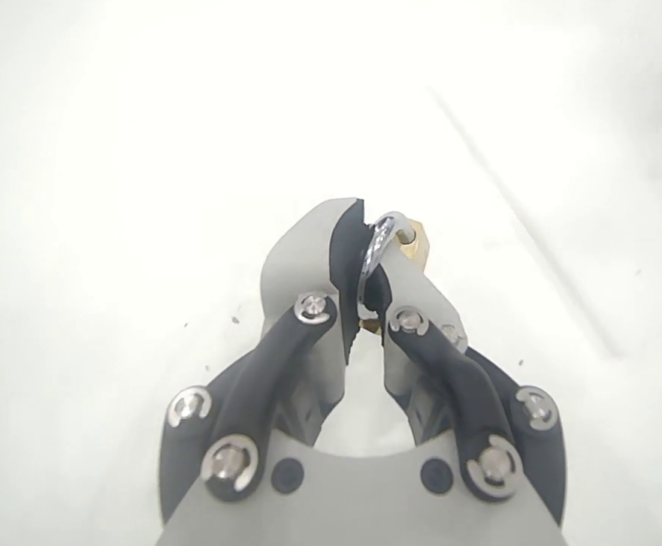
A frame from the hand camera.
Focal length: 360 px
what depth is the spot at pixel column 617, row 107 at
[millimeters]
Estimated at 204 mm.
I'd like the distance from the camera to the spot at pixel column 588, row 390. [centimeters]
Around 17.6 cm.
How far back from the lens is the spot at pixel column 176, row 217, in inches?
Looks like 8.1 in.
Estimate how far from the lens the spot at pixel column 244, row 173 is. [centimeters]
Its depth is about 21.0 cm.
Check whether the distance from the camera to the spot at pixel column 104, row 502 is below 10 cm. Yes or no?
no
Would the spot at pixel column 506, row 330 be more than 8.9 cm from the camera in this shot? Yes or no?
yes
